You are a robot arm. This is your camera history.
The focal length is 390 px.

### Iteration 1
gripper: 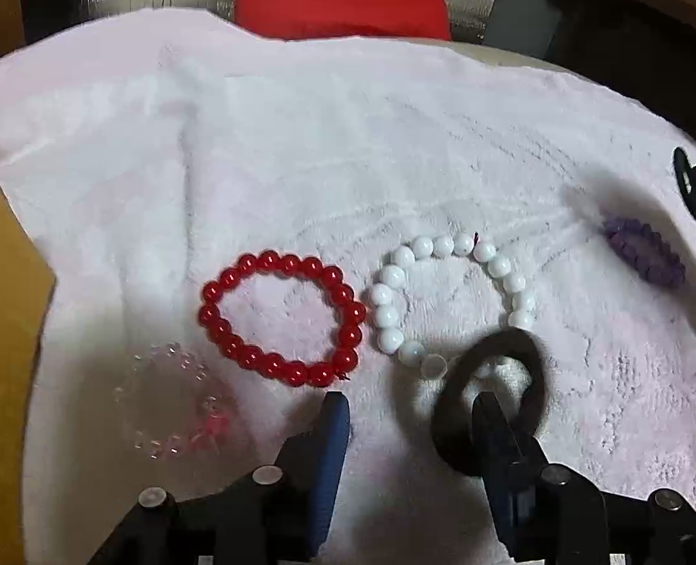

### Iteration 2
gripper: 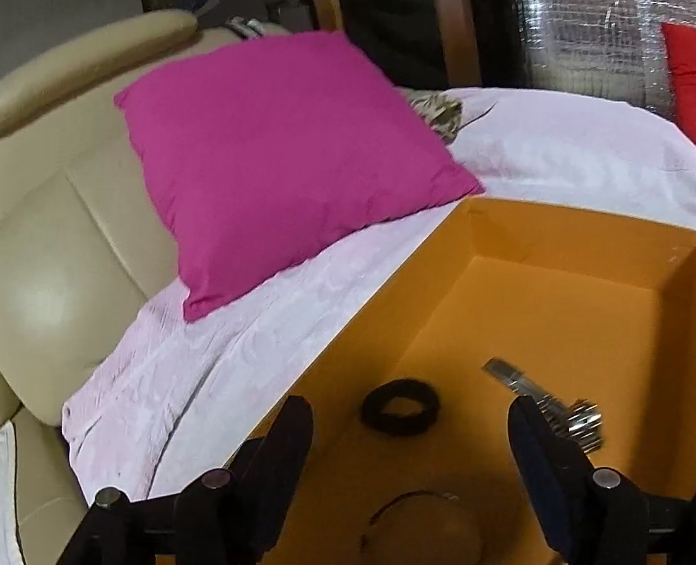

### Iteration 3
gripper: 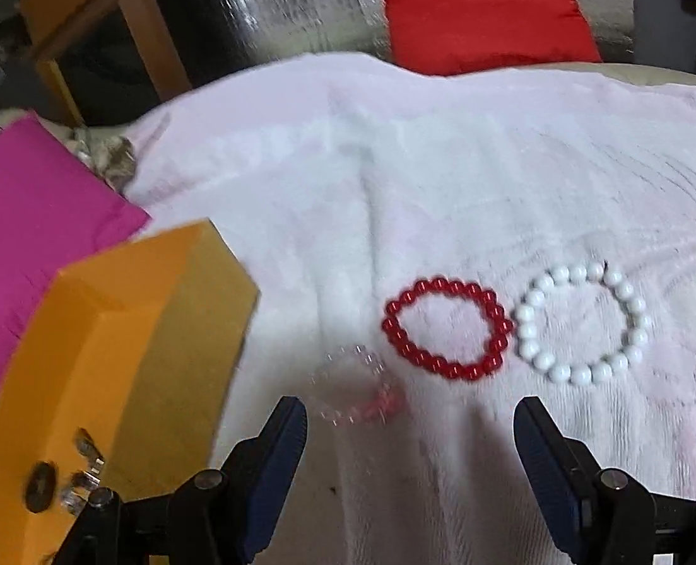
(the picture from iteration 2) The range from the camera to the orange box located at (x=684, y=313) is 7.9 inches.
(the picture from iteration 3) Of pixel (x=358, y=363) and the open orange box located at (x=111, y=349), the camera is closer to pixel (x=358, y=363).
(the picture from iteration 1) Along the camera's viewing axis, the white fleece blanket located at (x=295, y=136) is 9.5 inches out.
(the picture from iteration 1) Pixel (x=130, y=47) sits 13.5 inches from the camera.
